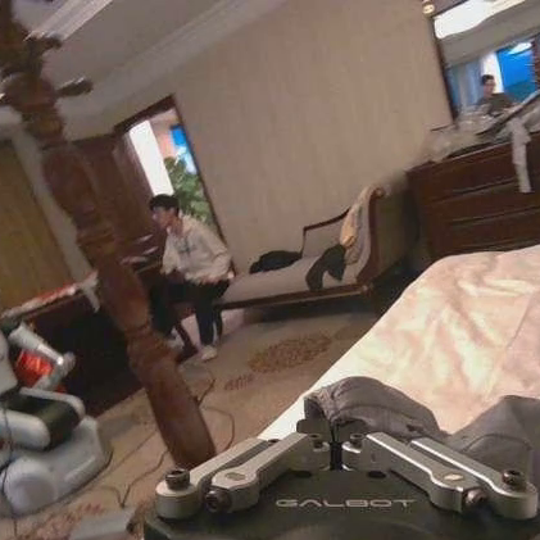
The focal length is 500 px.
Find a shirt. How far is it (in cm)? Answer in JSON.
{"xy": [196, 253], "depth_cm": 394.0}
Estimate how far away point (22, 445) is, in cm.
237.3
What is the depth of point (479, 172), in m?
3.00
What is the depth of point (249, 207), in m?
4.64
